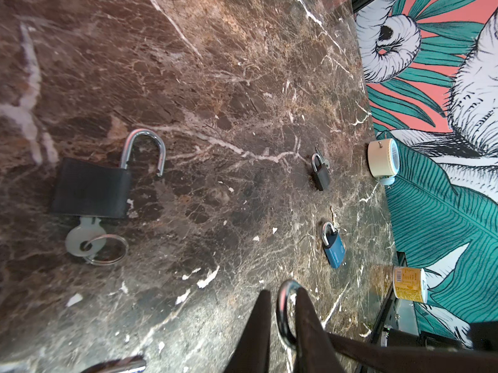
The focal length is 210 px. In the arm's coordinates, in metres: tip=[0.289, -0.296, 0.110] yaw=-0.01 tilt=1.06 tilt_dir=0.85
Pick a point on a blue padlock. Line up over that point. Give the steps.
Blue padlock: at (333, 244)
Spot straight below the gripper: (180, 277)
Error right in the image ≈ 0.215 m
Error up in the image ≈ 0.017 m
Image right, in the arm's axes = (cos(yaw), sin(yaw)) = (cos(-0.01), sin(-0.01)) = (1.000, -0.010)
Image up, in the arm's axes = (-sin(yaw), cos(yaw)) = (0.010, 1.000)
Move = error right × image right + error up × image up = 0.215 × (1.000, -0.010) + 0.017 × (0.010, 1.000) = (0.215, 0.015) m
Goal = tip + move = (0.289, -0.296) + (0.215, 0.015) = (0.504, -0.281) m
Length of the move = √(0.215² + 0.015²) = 0.216 m
Lined up before the move (within 0.02 m)? 0.216 ≥ 0.02, so no
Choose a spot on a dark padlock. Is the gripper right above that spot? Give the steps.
Dark padlock: at (321, 175)
Spot straight below the gripper: (180, 277)
Error right in the image ≈ 0.186 m
Error up in the image ≈ 0.109 m
Image right, in the arm's axes = (cos(yaw), sin(yaw)) = (cos(-0.01), sin(-0.01)) = (1.000, -0.010)
Image up, in the arm's axes = (-sin(yaw), cos(yaw)) = (0.010, 1.000)
Move = error right × image right + error up × image up = 0.186 × (1.000, -0.010) + 0.109 × (0.010, 1.000) = (0.187, 0.107) m
Goal = tip + move = (0.289, -0.296) + (0.187, 0.107) = (0.476, -0.189) m
Length of the move = √(0.187² + 0.107²) = 0.215 m
Lined up (within 0.02 m)? 0.215 ≥ 0.02, so no
